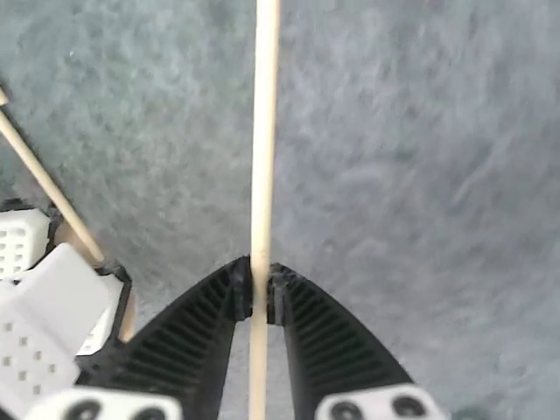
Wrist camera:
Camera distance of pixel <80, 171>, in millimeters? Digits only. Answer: 212
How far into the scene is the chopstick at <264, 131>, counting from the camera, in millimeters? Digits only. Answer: 117
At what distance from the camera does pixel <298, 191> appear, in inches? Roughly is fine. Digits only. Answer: 8
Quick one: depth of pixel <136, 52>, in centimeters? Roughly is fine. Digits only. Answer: 18
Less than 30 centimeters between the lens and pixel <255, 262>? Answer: yes
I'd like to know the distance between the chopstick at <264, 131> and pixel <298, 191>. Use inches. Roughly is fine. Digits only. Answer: 4
